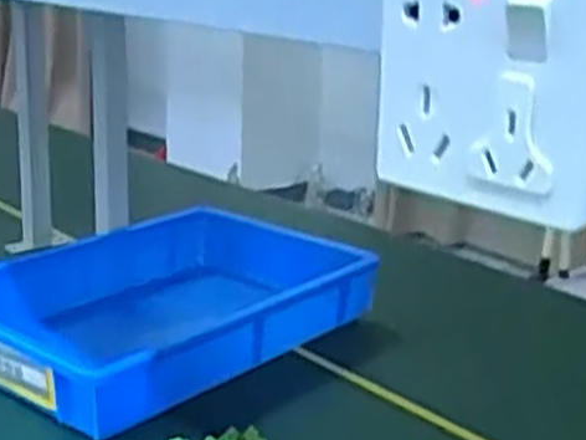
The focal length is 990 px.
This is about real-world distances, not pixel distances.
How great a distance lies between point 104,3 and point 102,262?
2.095 ft

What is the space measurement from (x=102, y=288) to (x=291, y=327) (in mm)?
252

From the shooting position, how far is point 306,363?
3.307 feet

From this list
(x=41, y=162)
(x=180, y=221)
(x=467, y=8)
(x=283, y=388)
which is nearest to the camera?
(x=467, y=8)

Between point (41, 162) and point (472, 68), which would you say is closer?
point (472, 68)

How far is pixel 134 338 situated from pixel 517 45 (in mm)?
904

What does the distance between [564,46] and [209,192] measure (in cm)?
194.1

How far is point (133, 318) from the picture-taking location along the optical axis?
1.17 meters

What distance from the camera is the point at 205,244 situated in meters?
1.25

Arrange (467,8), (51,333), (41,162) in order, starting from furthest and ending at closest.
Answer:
(41,162), (51,333), (467,8)

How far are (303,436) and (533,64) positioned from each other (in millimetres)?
695

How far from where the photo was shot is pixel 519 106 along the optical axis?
316mm

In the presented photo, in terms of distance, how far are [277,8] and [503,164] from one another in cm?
28.6

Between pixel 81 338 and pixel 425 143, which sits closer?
pixel 425 143

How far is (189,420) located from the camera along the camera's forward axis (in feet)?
3.09

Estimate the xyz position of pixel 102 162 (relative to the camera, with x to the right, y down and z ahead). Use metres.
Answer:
(-0.385, -0.116, 1.973)

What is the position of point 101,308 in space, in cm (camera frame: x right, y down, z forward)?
(-22.5, 10.4, 115.3)

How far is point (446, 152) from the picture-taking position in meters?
0.34

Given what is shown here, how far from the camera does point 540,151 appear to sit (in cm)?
31.6

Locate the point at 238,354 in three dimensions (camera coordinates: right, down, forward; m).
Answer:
(-0.053, 0.132, 0.967)

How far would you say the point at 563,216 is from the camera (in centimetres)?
31.6

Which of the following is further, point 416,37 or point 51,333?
point 51,333

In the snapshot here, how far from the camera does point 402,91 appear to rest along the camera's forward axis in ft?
1.16
